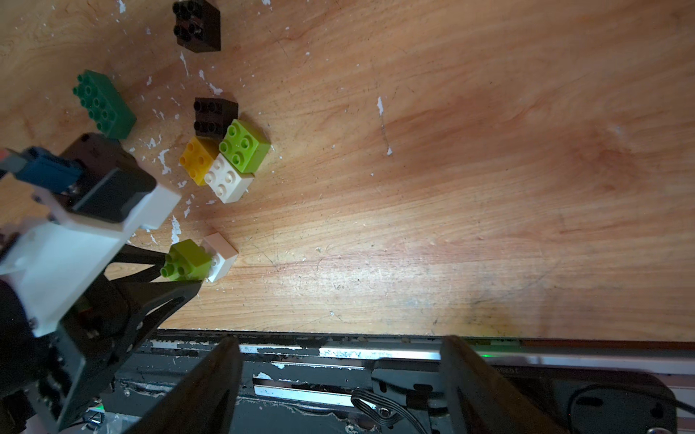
Which direction, right or left, would a robot push the lego at (95, 91) to get it to the yellow brick at (201, 151)?

Right

Quick one: left or right to back the gripper off from the lime brick at (186, 263)?

Right

Image-space vertical direction needed to move the yellow brick at (201, 151) onto the lime brick at (186, 263): up or down?

Down

Which way does the lime brick at (186, 263) have to go in the picture to reach the lego at (95, 91)? Up or down?

Up

